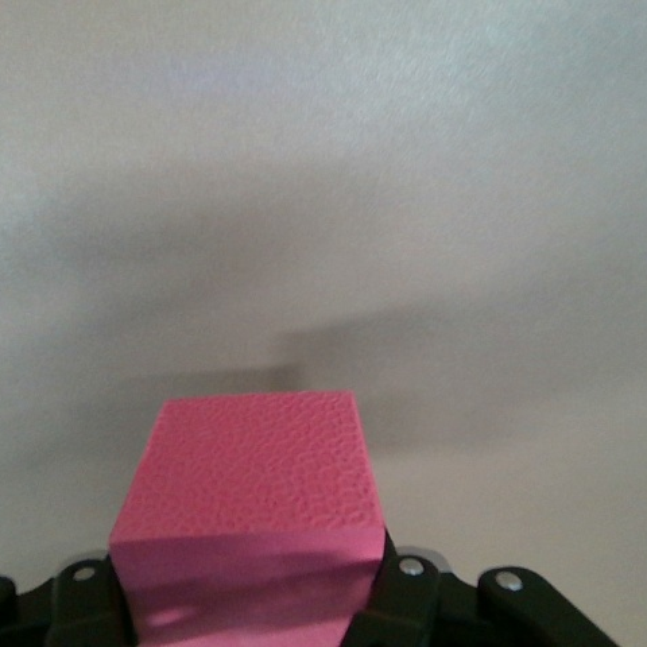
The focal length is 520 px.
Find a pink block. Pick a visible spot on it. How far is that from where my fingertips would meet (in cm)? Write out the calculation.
Where the fingertips would meet: pixel (261, 515), depth ≈ 16.4 cm
Pink block: pixel (248, 535), depth ≈ 10.8 cm
Ahead = object depth − fingertip depth = 10.8 − 16.4 = -5.6 cm
Right of the fingertips ≈ 0.1 cm
Down from the fingertips ≈ -1.6 cm
Distance = √(ahead² + right² + down²) = √((-5.6)² + 0.1² + (-1.6)²) = 5.8 cm
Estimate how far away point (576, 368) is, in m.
0.212
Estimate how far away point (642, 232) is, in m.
0.193
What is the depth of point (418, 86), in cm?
17.6
